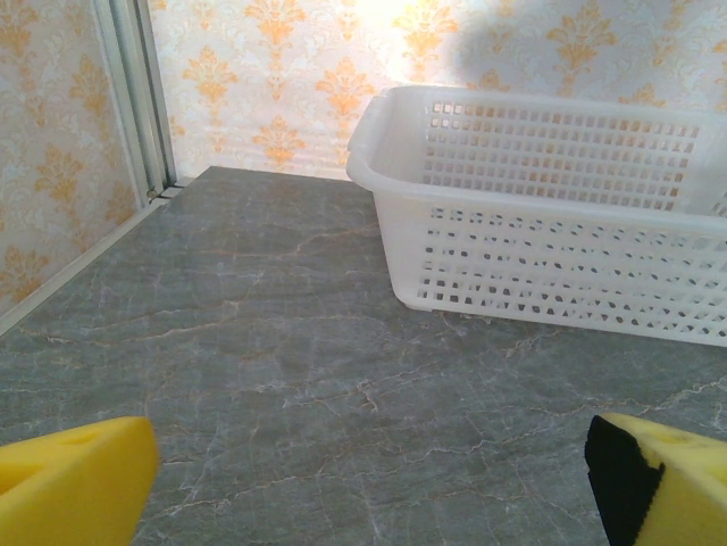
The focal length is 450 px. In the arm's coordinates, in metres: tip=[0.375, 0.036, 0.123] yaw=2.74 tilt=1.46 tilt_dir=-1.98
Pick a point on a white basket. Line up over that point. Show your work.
White basket: at (557, 211)
Going straight down, the gripper lands: below the picture
Gap right in the picture ≈ 0.095 m
Gap up in the picture ≈ 0.141 m
Picture right, in the arm's axes = (cos(yaw), sin(yaw)) = (cos(2.74), sin(2.74)) = (-0.920, 0.391)
Picture up, in the arm's axes = (-sin(yaw), cos(yaw)) = (-0.391, -0.920)
Move = gap right * picture right + gap up * picture up = 0.095 * (-0.920, 0.391) + 0.141 * (-0.391, -0.920) = (-0.143, -0.093) m
Goal = tip + move = (0.375, 0.036) + (-0.143, -0.093) = (0.232, -0.057) m
Distance to move = sqrt((-0.143)^2 + (-0.093)^2) = 0.171 m
Lined up before moving (within 0.02 m)? 0.171 >= 0.02, so no
